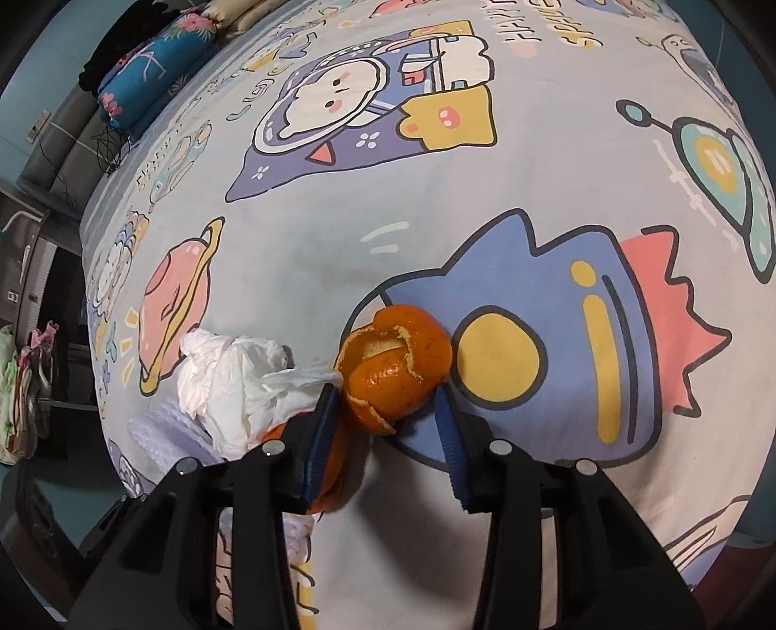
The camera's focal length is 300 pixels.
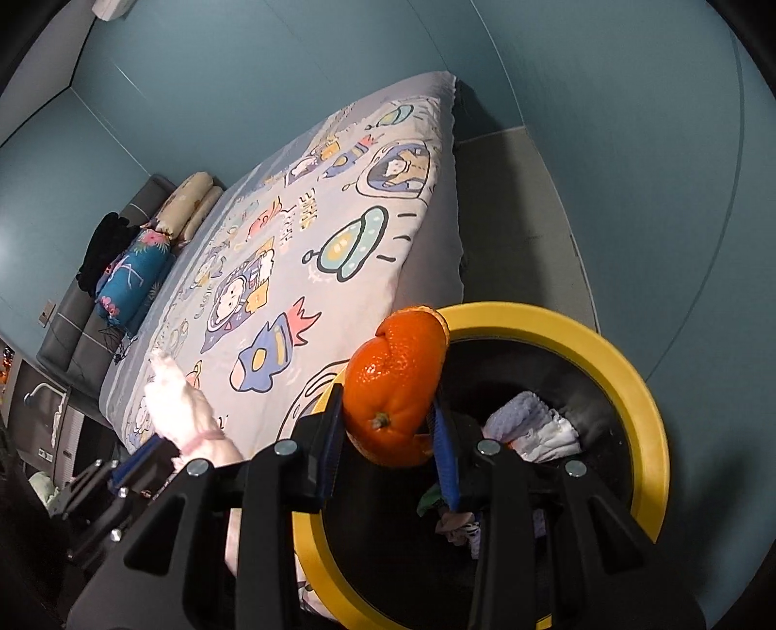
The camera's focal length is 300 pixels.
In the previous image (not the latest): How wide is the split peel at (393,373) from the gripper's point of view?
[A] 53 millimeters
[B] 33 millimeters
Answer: [A] 53 millimeters
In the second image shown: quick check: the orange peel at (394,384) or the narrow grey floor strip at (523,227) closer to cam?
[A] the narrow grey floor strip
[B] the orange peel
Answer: [B] the orange peel
